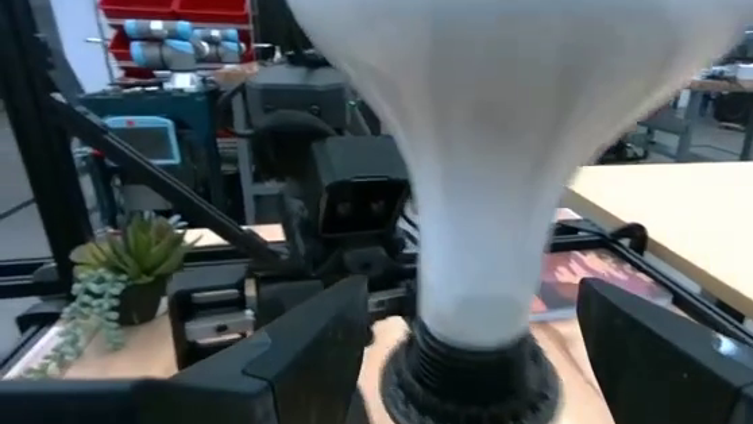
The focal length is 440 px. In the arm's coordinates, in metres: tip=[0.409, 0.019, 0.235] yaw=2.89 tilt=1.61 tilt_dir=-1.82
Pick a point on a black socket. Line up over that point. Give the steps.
Black socket: pixel (470, 384)
Where the gripper would land: (475, 392)
Gap right in the picture ≈ -0.002 m
Gap up in the picture ≈ 0.004 m
Picture right, in the arm's axes = (cos(yaw), sin(yaw)) = (cos(2.89), sin(2.89)) = (-0.969, 0.249)
Picture up, in the arm's axes = (-sin(yaw), cos(yaw)) = (-0.249, -0.969)
Move = gap right · picture right + gap up · picture up = -0.002 · (-0.969, 0.249) + 0.004 · (-0.249, -0.969) = (0.001, -0.004) m
Target = tip + move = (0.409, 0.019) + (0.001, -0.004) = (0.410, 0.015) m
Length of the move = √(0.001² + (-0.004)²) = 0.004 m
Lined up to begin with (within 0.02 m)? 0.004 < 0.02, so yes
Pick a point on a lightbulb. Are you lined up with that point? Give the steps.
Lightbulb: pixel (506, 146)
Where the gripper would land: (475, 392)
Gap right in the picture ≈ 0.004 m
Gap up in the picture ≈ -0.009 m (measured parallel to the ground, though from here the point appears above the landing spot)
Picture right, in the arm's axes = (cos(yaw), sin(yaw)) = (cos(2.89), sin(2.89)) = (-0.969, 0.249)
Picture up, in the arm's axes = (-sin(yaw), cos(yaw)) = (-0.249, -0.969)
Move = gap right · picture right + gap up · picture up = 0.004 · (-0.969, 0.249) + (-0.009) · (-0.249, -0.969) = (-0.002, 0.010) m
Target = tip + move = (0.409, 0.019) + (-0.002, 0.010) = (0.407, 0.029) m
Length of the move = √((-0.002)² + 0.010²) = 0.010 m
Lined up (within 0.02 m)? 0.010 < 0.02, so yes
